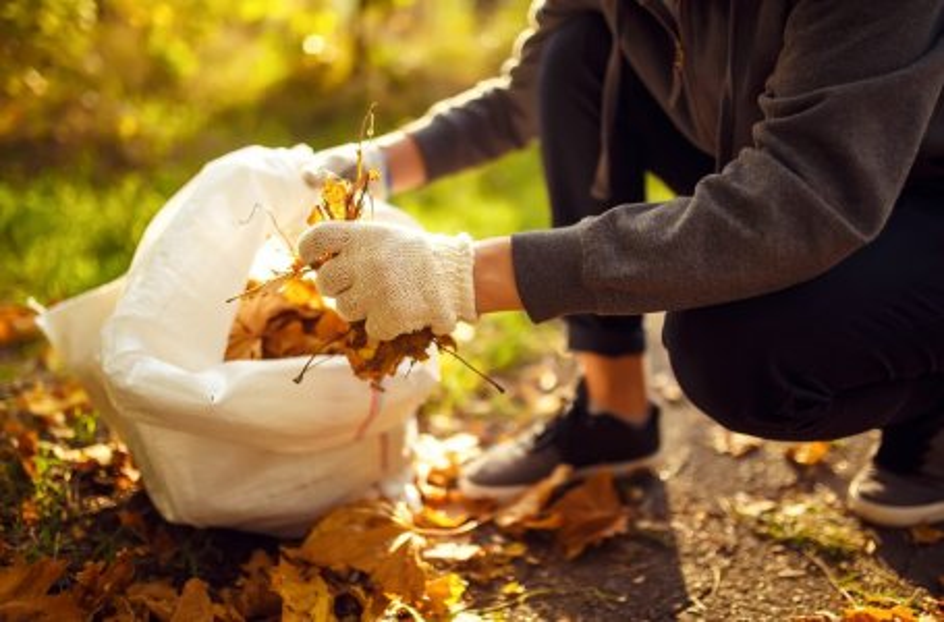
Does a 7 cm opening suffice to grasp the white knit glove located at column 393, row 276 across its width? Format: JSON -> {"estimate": false}
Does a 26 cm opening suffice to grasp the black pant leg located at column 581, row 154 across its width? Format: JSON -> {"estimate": true}
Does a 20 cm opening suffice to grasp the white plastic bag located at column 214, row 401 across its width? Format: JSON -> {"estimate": false}
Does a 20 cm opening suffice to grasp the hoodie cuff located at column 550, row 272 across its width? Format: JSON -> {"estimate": true}
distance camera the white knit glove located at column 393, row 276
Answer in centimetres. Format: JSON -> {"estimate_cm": 140.5}
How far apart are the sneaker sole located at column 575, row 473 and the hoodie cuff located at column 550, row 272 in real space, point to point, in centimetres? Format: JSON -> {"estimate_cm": 49.2}
